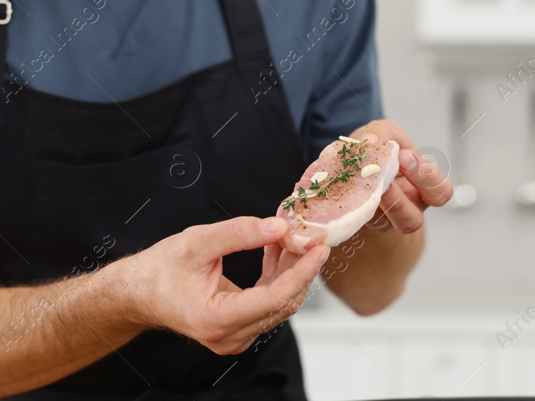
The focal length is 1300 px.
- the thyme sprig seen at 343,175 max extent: 7.8 cm
